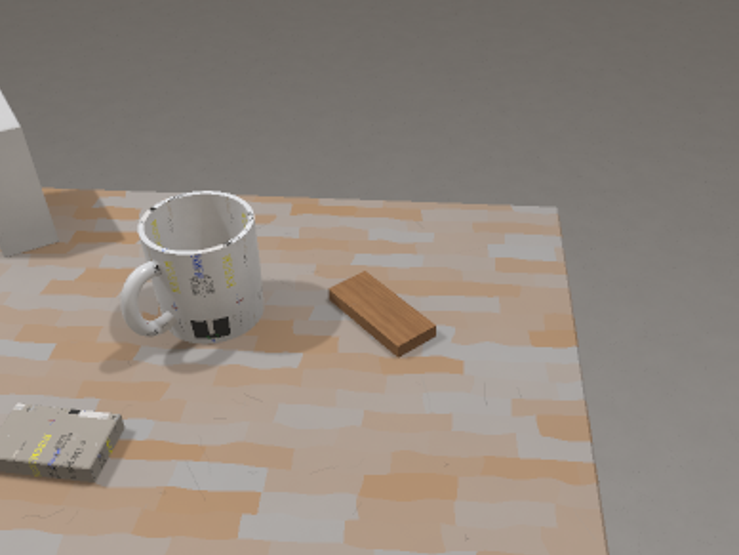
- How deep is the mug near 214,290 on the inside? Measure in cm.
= 6.9
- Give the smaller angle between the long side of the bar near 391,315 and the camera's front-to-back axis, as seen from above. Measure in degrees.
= 36
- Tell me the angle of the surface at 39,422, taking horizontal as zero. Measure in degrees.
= 0
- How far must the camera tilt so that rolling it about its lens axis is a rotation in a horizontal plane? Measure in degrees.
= 52
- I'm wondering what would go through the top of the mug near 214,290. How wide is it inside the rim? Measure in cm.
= 6.5
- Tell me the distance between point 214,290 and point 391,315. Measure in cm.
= 11.7
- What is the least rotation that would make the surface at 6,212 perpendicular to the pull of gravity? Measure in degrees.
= 90
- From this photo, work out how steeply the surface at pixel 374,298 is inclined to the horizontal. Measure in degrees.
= 0
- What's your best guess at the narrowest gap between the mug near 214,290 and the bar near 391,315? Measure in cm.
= 4.5
